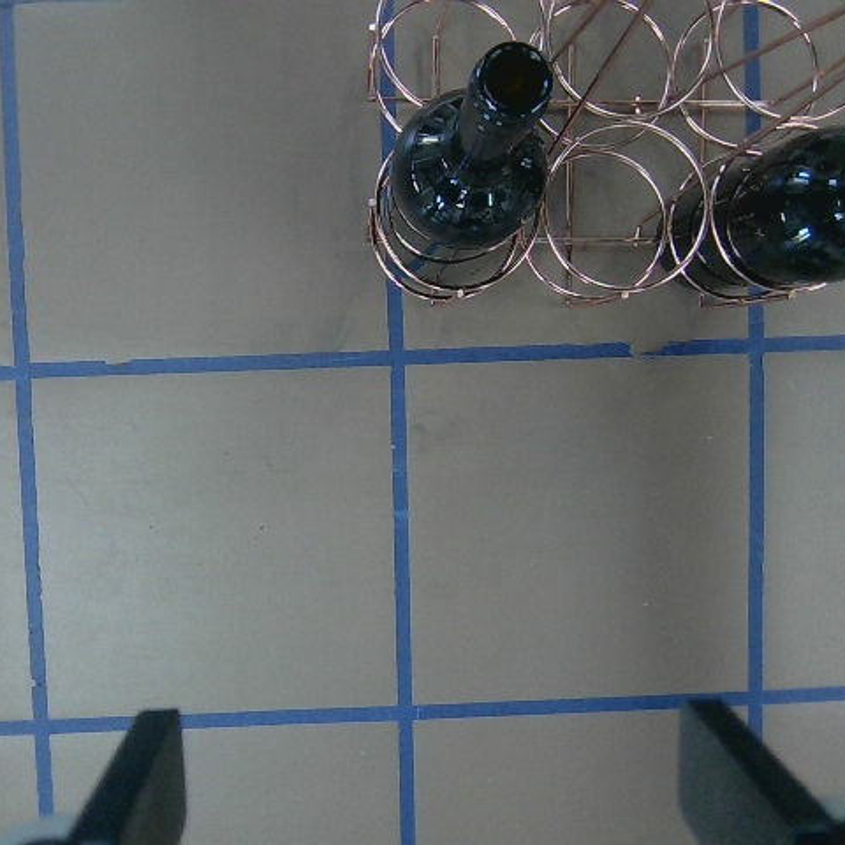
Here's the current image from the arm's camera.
Is the glossy near-black wine bottle at [469, 157] on the left or right of the gripper as seen in the photo?
(A) right
(B) left
A
Looking at the wrist camera feed, what's the up/down separation between the glossy near-black wine bottle at [469, 157] and the gripper's pointing line?
(A) up by 15 centimetres
(B) down by 15 centimetres
A
How far forward of the tool tip is the glossy near-black wine bottle at [469, 157], along the tool axis?
(A) 10 centimetres
(B) 18 centimetres
B
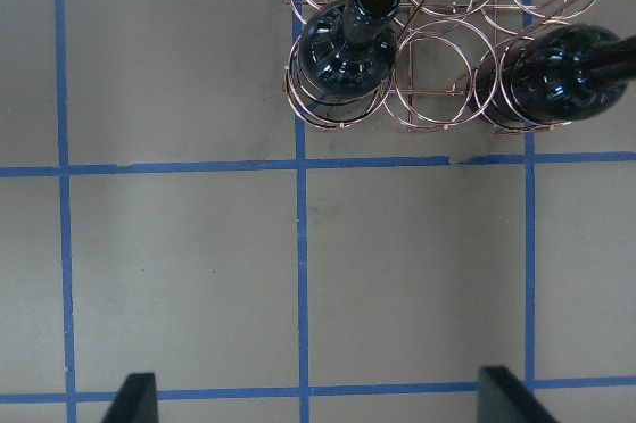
Is the glossy near-black wine bottle at [348, 39] on the left or right of the gripper as seen in the photo?
(A) right
(B) left
A
Looking at the wrist camera feed, what's the up/down separation between the glossy near-black wine bottle at [348, 39] and the gripper's pointing line?
(A) up by 14 centimetres
(B) down by 14 centimetres
A
How far forward of the tool tip is the glossy near-black wine bottle at [348, 39], along the tool axis?
(A) 11 centimetres
(B) 34 centimetres
(C) 19 centimetres
(D) 6 centimetres
C
